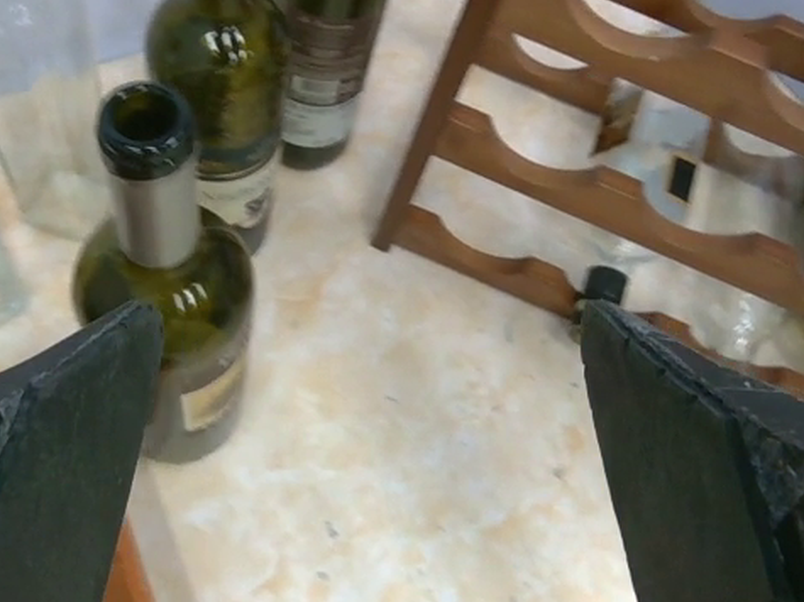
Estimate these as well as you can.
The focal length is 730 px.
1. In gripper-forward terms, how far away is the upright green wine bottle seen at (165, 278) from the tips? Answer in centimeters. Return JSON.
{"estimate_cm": 7.8}
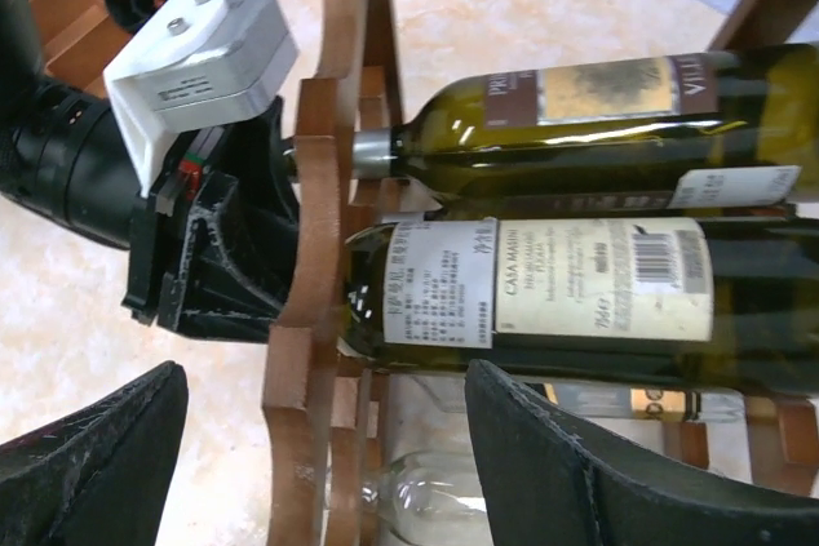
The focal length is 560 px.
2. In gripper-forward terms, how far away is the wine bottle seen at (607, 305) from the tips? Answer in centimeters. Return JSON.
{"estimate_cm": 6.0}
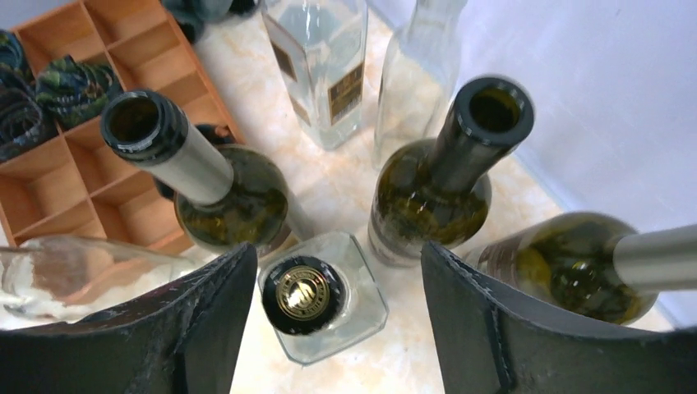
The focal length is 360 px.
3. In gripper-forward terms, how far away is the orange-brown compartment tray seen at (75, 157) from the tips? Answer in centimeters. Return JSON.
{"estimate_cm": 20.9}
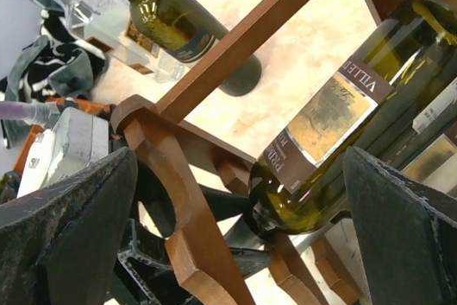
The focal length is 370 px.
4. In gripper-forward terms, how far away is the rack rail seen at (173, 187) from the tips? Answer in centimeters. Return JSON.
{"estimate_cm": 3.5}
